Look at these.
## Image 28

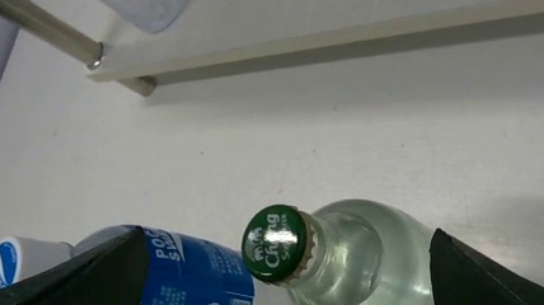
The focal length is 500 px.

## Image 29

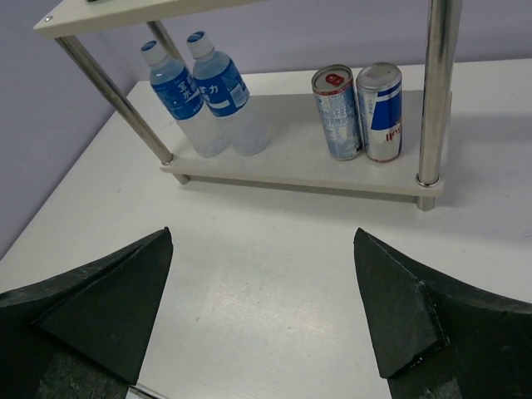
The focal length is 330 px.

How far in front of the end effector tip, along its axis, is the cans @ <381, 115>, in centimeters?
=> 25.5 cm
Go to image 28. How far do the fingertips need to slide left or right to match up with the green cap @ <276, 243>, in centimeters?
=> left: 0.4 cm
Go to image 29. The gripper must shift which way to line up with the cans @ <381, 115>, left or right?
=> right
